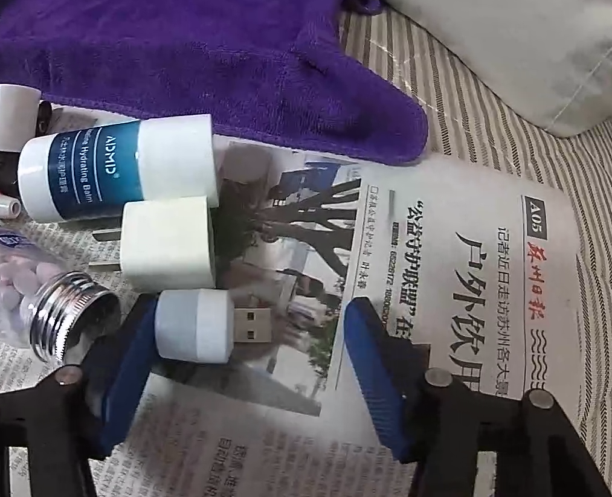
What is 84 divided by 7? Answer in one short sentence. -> 84 divided by 7 is 12.
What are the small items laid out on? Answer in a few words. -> A sheet of newspaper
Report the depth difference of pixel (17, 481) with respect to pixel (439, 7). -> -12.3 cm
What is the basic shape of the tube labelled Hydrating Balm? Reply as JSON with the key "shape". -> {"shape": "cylinder"}
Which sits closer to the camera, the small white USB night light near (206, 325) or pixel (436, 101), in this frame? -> The small white USB night light near (206, 325)
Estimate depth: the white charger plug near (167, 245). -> 10.7 cm
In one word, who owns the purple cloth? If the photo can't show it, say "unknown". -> Unknown
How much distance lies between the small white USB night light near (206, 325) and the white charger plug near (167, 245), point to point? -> 2.7 cm
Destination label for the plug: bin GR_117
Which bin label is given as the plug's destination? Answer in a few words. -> Bin GR_117
